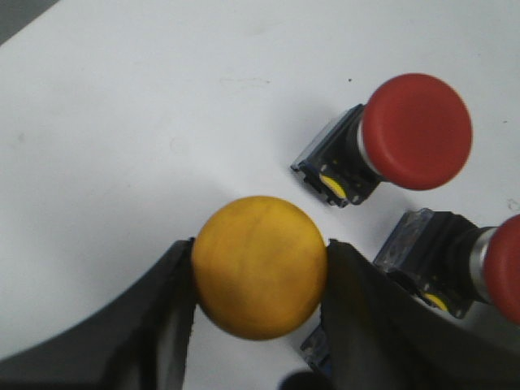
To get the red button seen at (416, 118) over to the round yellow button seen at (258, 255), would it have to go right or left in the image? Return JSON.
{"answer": "left"}

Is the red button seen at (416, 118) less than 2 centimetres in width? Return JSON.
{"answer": false}

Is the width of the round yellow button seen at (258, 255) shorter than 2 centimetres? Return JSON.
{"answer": false}

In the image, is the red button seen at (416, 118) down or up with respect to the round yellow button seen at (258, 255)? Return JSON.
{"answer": "up"}

